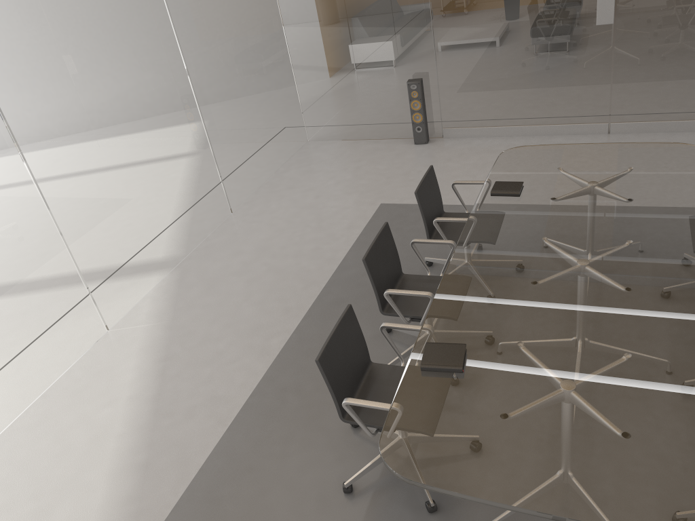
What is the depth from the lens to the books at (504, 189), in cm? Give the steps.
Edge pixels: (491, 188), (522, 189)
True size across the view ≈ 19.8 cm
Apparent size = √((522 − 491)² + (189 − 188)²) = 31 px
Focal length ≈ 600 px
Distance from the camera = focal length × true size / apparent size = 600 × 19.8 / 31 = 383.2 cm
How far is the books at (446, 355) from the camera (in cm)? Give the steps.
Edge pixels: (422, 357), (466, 358)
True size across the view ≈ 19.3 cm
Apparent size = √((466 − 422)² + (358 − 357)²) = 44 px
Distance from the camera = focal length × true size / apparent size = 600 × 19.3 / 44 = 263.2 cm
